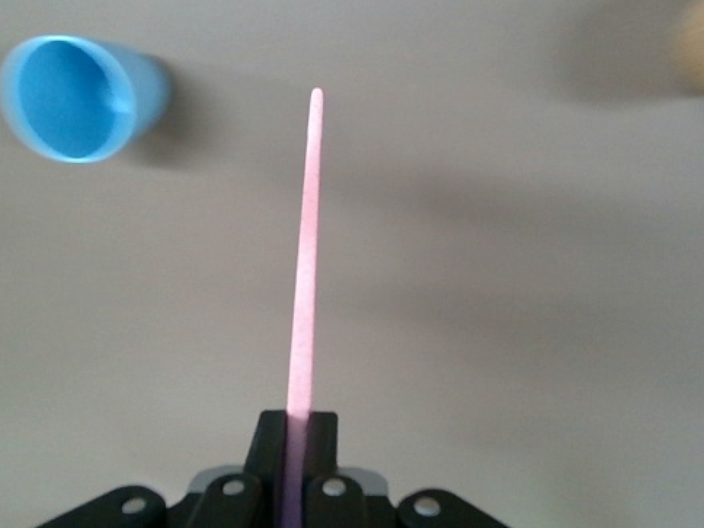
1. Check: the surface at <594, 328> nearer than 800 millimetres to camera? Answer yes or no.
Yes
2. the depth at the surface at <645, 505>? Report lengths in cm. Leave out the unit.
56.6
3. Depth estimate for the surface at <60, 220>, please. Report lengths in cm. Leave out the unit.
48.0
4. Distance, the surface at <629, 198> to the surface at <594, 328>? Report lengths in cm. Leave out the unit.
11.7
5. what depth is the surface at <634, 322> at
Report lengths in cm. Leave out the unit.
49.1
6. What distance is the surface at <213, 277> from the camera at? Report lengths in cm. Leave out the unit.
49.2
